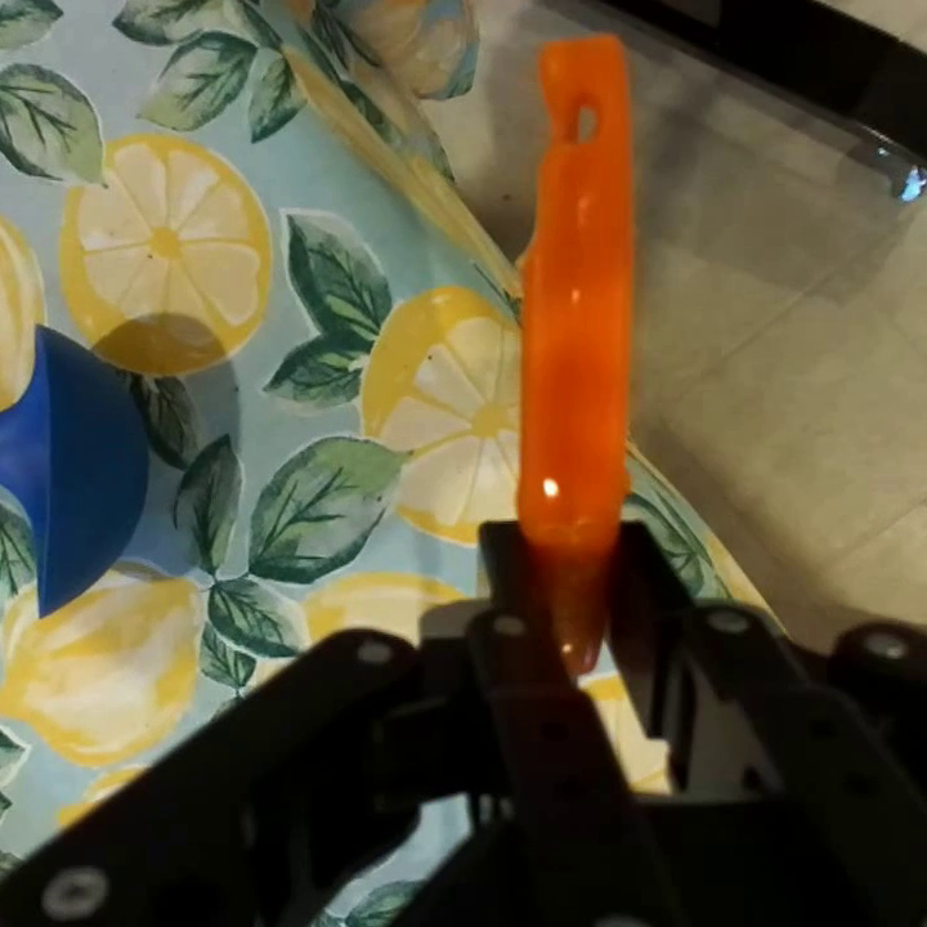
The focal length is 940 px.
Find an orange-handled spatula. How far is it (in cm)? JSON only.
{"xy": [578, 336], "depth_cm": 14.6}
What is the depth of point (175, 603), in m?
0.316
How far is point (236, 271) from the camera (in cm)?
29.8
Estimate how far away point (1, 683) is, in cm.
34.0
